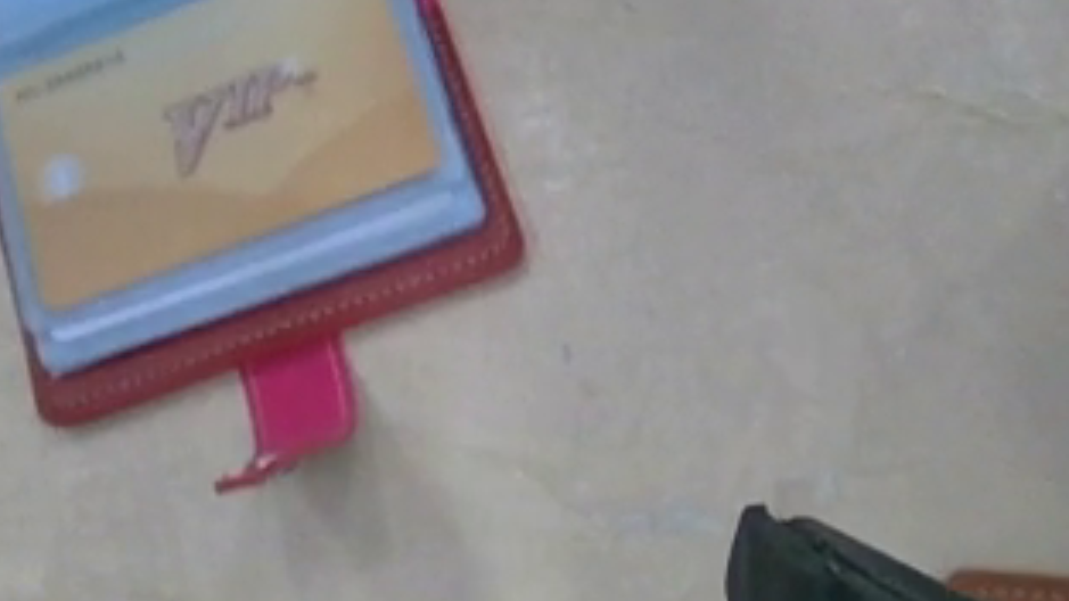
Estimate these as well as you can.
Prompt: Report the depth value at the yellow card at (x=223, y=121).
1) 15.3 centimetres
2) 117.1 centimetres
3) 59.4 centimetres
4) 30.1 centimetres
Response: 4

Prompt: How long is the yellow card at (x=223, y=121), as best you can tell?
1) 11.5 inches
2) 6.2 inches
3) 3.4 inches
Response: 3

